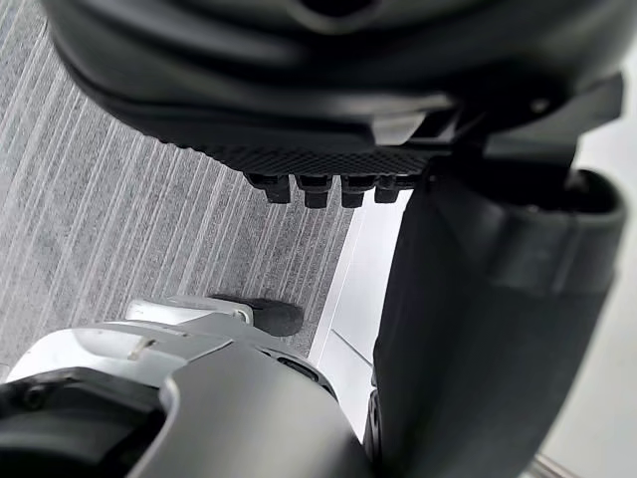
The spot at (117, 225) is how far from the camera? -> 53 cm
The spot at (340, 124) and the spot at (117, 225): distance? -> 62 cm
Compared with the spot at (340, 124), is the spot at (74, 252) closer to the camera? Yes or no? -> no
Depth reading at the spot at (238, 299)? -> 58 cm
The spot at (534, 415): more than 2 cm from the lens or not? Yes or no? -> yes
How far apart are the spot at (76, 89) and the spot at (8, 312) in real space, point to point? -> 41 cm
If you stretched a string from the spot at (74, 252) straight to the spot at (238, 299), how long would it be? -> 29 cm
